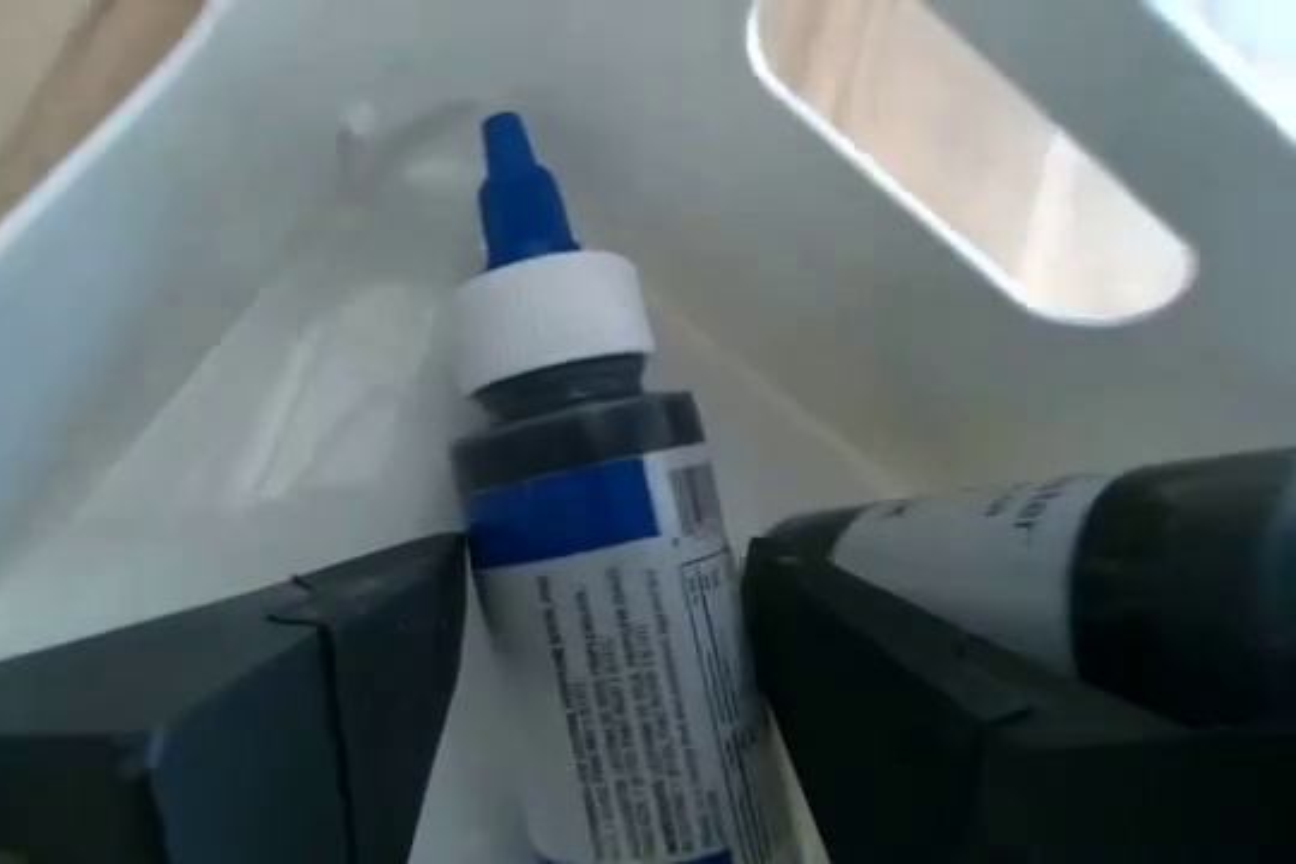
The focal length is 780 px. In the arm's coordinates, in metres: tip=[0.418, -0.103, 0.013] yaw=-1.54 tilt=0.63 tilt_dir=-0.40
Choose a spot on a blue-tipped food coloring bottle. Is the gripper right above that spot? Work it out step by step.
Blue-tipped food coloring bottle: at (589, 565)
Going straight down, the gripper lands at: (617, 565)
Error right in the image: about -0.010 m
Error up in the image: about -0.001 m
Image right, in the arm's axes = (cos(yaw), sin(yaw)) = (cos(-1.54), sin(-1.54)) = (0.031, -1.000)
Image up, in the arm's axes = (-sin(yaw), cos(yaw)) = (1.000, 0.031)
Move = error right * image right + error up * image up = -0.010 * (0.031, -1.000) + (-0.001) * (1.000, 0.031) = (-0.001, 0.010) m
New position = tip + move = (0.418, -0.103) + (-0.001, 0.010) = (0.417, -0.093) m
Distance to move = sqrt((-0.001)^2 + 0.010^2) = 0.010 m
Lined up (within 0.02 m)? 0.010 < 0.02, so yes
